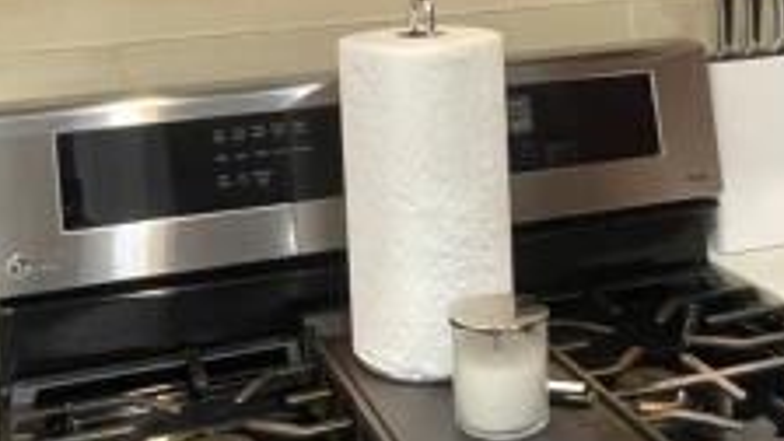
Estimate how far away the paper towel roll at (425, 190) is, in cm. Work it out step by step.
Edge pixels: (418, 0), (432, 383)
True size ~ 31.8 cm
Apparent size = sqrt((432 - 418)**2 + (383 - 0)**2) = 383 px
Focal length ~ 1180 px
Distance from the camera = focal length * true size / apparent size = 1180 * 31.8 / 383 = 98.0 cm
